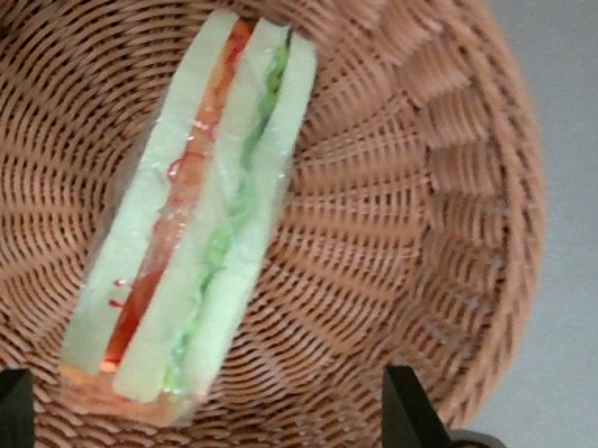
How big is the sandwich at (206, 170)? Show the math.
True span: about 15.4 cm
Edges: (124, 415), (258, 20)
Apparent span = sqrt((258 - 124)^2 + (415 - 20)^2) = 417 px
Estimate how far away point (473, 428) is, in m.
0.30
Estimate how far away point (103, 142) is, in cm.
27.4
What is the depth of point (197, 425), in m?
0.29
